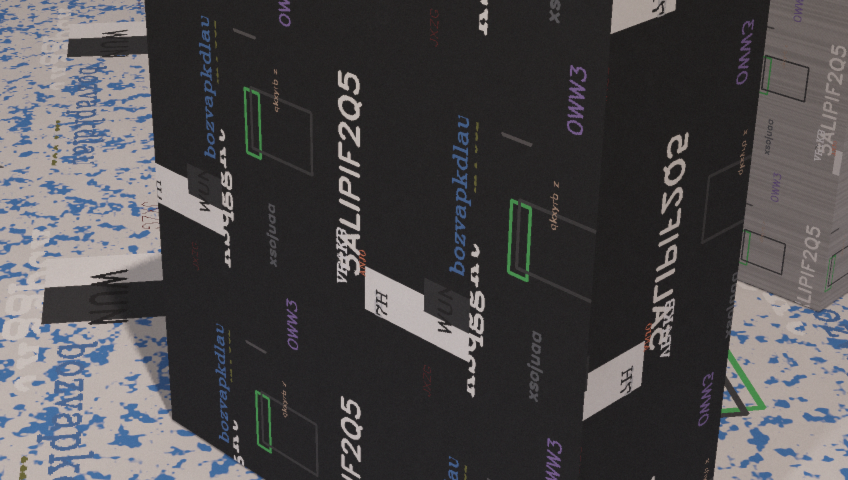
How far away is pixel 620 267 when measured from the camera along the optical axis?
15.02 inches

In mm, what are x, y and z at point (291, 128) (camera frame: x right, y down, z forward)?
(-36, -30, 438)

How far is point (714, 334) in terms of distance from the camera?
16.78 inches

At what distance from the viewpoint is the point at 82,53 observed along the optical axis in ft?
2.763

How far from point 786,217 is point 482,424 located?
0.227m

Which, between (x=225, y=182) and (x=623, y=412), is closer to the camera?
(x=623, y=412)

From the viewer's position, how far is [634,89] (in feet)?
1.183

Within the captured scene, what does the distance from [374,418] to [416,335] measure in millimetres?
38

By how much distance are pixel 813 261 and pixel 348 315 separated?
22.8 cm

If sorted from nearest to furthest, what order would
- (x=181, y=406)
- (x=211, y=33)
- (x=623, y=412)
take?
(x=623, y=412) → (x=211, y=33) → (x=181, y=406)

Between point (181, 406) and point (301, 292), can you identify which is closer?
point (301, 292)

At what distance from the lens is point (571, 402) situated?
15.47 inches

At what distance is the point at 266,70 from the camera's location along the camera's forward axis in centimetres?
43.8

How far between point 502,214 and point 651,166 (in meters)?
0.038

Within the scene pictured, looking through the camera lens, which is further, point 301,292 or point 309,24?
point 301,292

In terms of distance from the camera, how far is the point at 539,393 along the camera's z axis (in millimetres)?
400

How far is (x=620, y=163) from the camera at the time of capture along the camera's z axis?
1.203 feet

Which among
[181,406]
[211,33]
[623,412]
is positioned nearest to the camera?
[623,412]

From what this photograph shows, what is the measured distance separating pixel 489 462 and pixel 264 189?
10.2 cm

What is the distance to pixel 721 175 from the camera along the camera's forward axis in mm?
401

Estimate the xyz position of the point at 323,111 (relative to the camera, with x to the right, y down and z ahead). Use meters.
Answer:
(-0.027, -0.034, 0.426)

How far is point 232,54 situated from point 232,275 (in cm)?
7.2

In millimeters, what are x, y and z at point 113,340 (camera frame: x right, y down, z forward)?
(-113, 36, 581)
